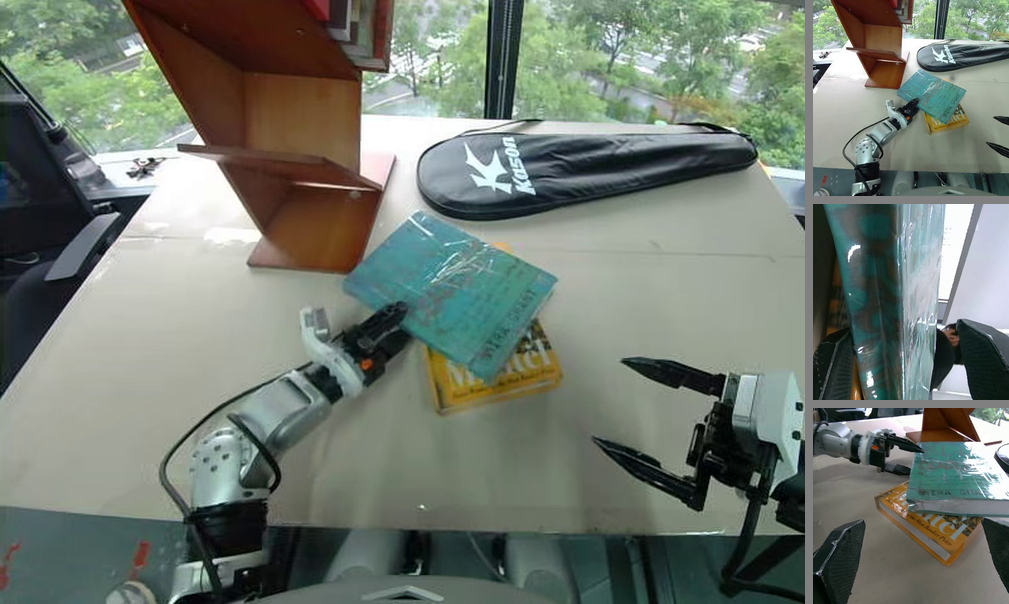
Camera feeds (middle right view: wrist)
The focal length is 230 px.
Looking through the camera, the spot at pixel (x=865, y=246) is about 75 mm away.
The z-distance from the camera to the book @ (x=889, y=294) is 81 mm.
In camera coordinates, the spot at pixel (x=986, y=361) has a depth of 78 mm.
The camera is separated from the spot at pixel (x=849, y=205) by 69 mm.
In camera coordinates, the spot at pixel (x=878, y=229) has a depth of 73 mm.
